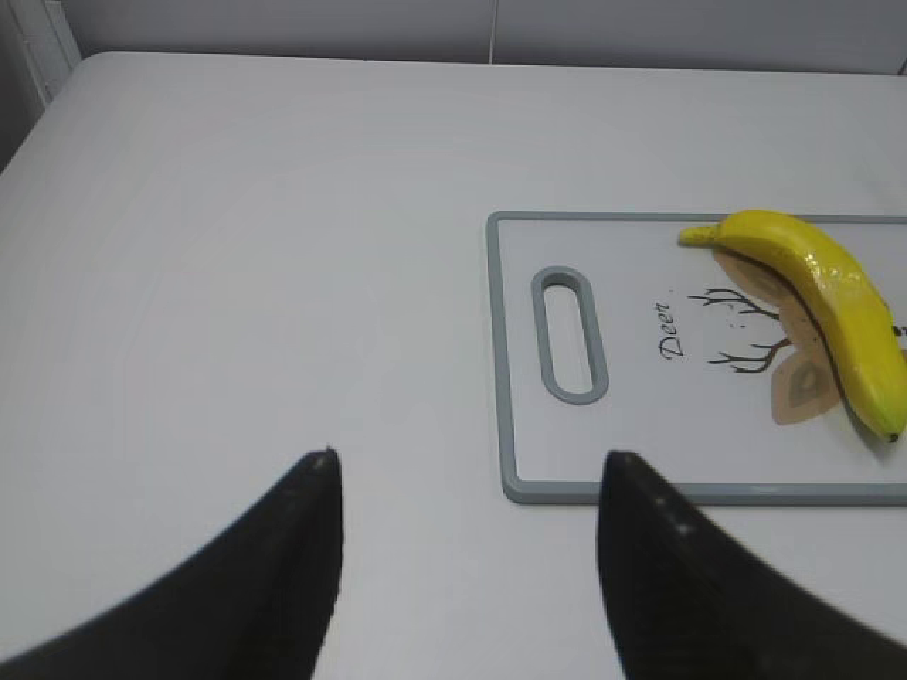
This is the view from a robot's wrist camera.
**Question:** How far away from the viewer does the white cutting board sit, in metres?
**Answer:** About 0.428 metres

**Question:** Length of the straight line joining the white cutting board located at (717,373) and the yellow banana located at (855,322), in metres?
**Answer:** About 0.084 metres

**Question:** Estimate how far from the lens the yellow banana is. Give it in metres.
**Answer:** About 0.417 metres

